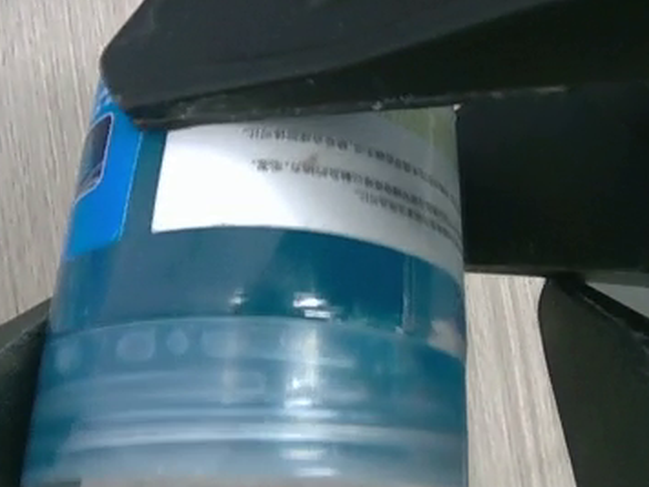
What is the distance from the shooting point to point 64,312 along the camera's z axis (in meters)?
0.099

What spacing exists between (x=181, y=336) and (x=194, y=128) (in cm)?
2.8

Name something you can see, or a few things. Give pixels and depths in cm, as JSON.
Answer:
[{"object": "round blue jar", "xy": [261, 307], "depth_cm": 8.4}]

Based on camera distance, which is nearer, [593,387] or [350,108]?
[350,108]

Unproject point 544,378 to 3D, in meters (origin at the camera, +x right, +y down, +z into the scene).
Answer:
(0.117, 0.072, 0.381)

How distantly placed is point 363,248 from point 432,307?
13 millimetres

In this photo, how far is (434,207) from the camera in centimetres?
10.1

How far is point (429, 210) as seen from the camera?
100mm

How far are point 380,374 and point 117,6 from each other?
0.263 m

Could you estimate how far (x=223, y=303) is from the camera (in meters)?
0.085

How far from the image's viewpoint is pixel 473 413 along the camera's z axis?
0.361m

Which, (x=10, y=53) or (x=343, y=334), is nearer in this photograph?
(x=343, y=334)

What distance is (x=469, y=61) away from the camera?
0.066m

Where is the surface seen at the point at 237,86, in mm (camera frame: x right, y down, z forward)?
(-10, -18, 82)

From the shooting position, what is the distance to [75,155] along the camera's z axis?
0.292 metres

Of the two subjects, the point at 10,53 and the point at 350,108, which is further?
the point at 10,53

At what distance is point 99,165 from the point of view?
0.328 ft

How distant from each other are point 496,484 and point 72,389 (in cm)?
31.4
